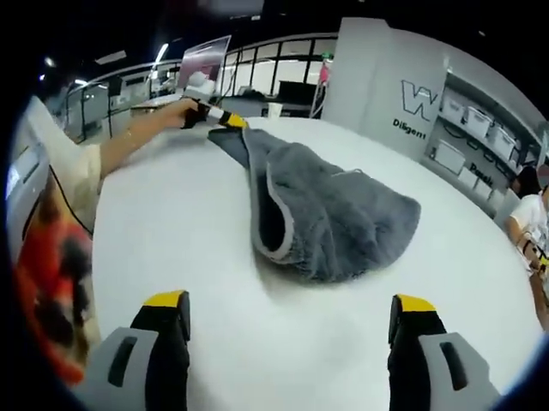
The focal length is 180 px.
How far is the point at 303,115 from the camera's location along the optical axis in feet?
8.541

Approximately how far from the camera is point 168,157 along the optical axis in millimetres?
338

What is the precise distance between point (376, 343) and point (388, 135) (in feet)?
9.115

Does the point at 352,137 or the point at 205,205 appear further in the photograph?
the point at 352,137

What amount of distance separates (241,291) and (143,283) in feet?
0.314

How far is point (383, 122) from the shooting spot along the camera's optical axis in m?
2.102

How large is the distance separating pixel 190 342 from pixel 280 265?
109 mm

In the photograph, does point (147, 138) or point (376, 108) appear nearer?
point (147, 138)

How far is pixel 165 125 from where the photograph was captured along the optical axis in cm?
33.0

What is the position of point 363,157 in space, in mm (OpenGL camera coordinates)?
(255, 182, -531)

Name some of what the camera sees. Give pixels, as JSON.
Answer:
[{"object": "towel", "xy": [334, 214]}]

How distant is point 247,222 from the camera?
0.216 meters

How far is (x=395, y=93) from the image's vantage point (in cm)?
177.4

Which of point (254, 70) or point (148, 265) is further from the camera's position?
point (254, 70)

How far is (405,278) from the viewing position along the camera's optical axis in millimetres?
174

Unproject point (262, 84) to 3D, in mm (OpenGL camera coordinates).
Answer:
(-582, 3499, -3954)

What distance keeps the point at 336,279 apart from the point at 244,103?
2553 millimetres

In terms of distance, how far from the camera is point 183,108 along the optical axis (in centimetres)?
32.8
